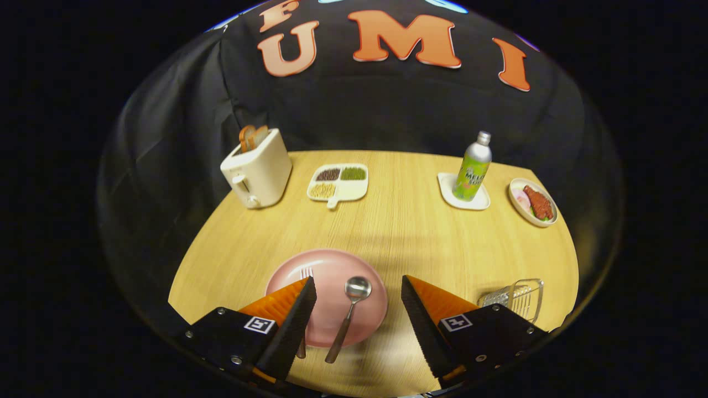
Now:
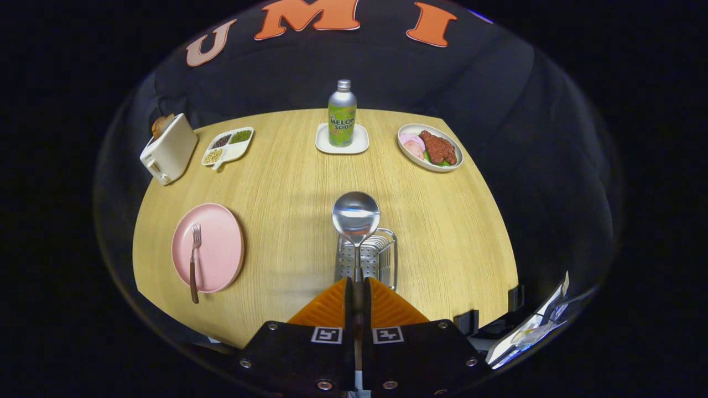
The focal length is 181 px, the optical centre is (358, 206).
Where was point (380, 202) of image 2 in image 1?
[507, 258]
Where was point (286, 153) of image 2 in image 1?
[414, 202]
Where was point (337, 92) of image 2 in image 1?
[477, 145]
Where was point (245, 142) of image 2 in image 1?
[363, 182]
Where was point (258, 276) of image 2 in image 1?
[392, 333]
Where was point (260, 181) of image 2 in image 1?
[392, 230]
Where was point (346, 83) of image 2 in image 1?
[486, 136]
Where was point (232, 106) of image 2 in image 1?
[328, 138]
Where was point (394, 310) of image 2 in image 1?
on the gripper
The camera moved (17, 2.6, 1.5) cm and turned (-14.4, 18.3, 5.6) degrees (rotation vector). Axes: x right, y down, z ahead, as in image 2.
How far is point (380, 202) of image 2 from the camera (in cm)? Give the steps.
Match in image 1: (507, 258)
Lens distortion: too large to triangulate
Depth by eye ≈ 35.5 cm
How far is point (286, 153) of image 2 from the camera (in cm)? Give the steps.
Match in image 1: (414, 202)
Lens distortion: too large to triangulate
Depth by eye ≈ 41.3 cm
